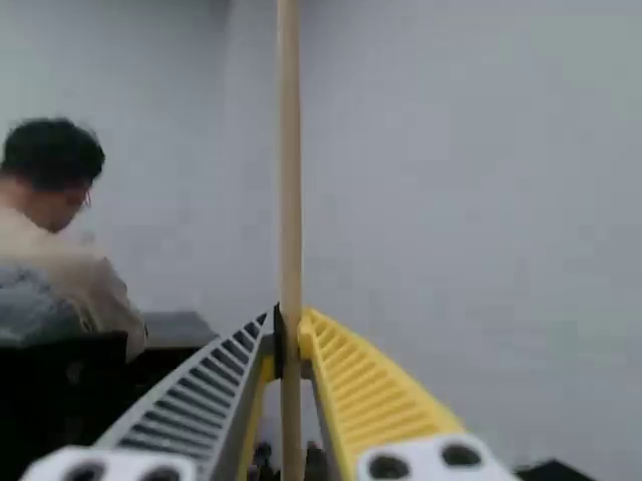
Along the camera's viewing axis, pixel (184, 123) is 5.5 ft out.
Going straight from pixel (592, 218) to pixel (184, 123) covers 4.6 ft.
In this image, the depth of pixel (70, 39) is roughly 5.1 ft.
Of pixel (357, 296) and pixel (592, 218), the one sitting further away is pixel (357, 296).
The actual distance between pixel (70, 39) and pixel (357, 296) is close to 4.3 ft.
